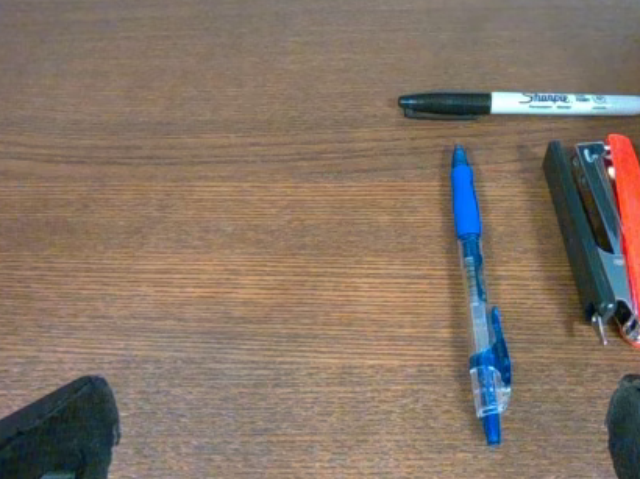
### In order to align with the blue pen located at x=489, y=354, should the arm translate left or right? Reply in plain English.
Hmm, right.

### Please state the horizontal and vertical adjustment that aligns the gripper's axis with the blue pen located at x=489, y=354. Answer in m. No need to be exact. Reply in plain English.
You'd move 0.05 meters to the right and 0.06 meters down.

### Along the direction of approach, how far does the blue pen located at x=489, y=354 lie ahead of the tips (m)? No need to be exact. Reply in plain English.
The blue pen located at x=489, y=354: 0.09 meters.

